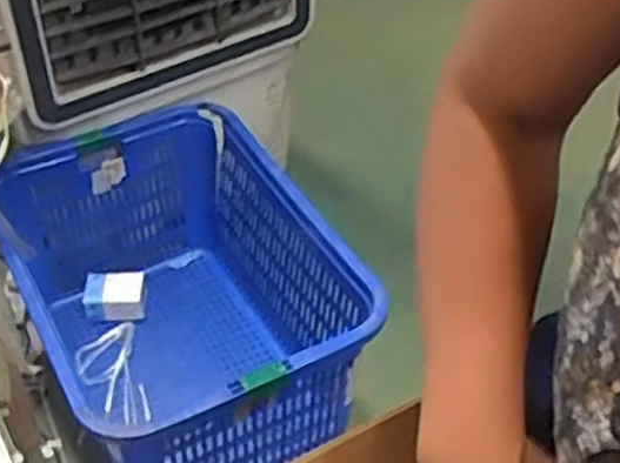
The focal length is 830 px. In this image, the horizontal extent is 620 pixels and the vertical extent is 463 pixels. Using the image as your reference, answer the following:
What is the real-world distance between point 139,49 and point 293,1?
0.386 meters

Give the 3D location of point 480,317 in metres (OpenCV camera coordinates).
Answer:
(0.086, 0.044, 0.426)

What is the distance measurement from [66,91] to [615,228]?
1.437 metres

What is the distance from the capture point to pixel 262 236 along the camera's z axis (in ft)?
5.695

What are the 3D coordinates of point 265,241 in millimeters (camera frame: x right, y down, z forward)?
(-93, 21, 1724)

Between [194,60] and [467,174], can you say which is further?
[194,60]

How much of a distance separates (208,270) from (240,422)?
660 millimetres

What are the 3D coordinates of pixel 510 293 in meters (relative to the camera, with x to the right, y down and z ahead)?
(0.101, 0.031, 0.425)

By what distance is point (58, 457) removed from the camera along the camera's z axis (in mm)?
1548

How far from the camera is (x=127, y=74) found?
1657 mm

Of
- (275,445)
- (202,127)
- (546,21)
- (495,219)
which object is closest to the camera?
(546,21)

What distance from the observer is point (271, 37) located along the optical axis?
72.04 inches

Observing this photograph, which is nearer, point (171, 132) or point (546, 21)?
point (546, 21)

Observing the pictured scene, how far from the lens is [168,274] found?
190.1 centimetres

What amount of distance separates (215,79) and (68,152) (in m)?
0.357

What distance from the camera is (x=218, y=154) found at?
5.986 ft

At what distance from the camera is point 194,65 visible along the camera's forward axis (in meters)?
1.734

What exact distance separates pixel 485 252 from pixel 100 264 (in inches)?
58.70

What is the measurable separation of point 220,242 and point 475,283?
60.33 inches

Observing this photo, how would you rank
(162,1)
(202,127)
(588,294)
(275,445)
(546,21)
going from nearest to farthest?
(588,294)
(546,21)
(275,445)
(162,1)
(202,127)

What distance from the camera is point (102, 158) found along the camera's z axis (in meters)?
1.696

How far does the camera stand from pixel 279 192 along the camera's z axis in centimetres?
160.1

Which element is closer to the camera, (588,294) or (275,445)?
(588,294)
